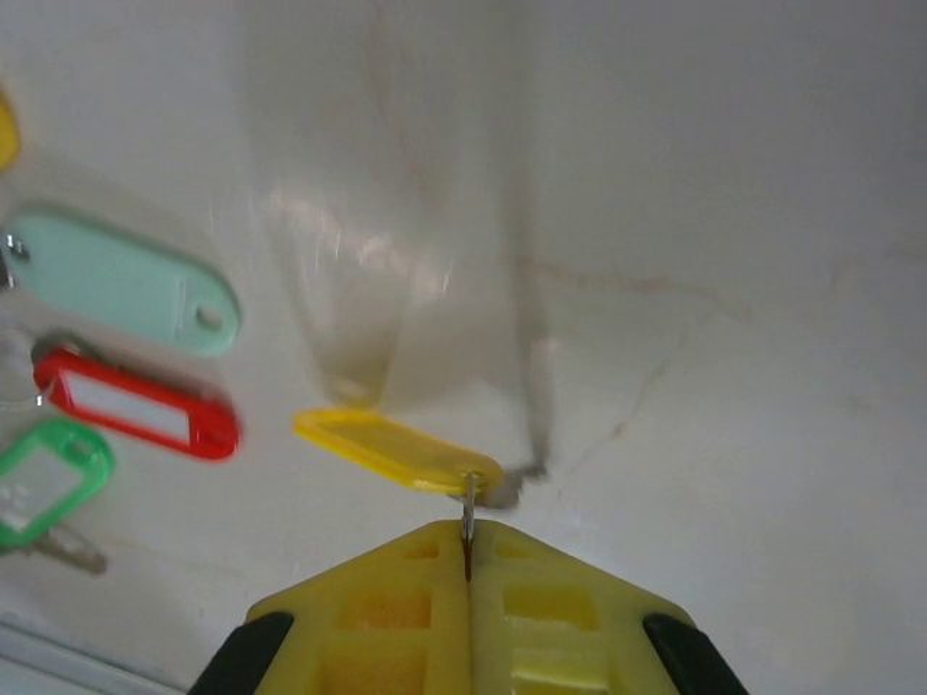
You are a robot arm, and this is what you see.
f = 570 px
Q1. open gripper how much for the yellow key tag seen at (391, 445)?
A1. 0.5 in

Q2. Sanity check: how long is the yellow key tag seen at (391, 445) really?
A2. 1.9 in

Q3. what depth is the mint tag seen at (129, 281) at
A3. 4.5 in

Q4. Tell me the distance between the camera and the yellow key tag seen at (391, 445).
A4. 5.0 in

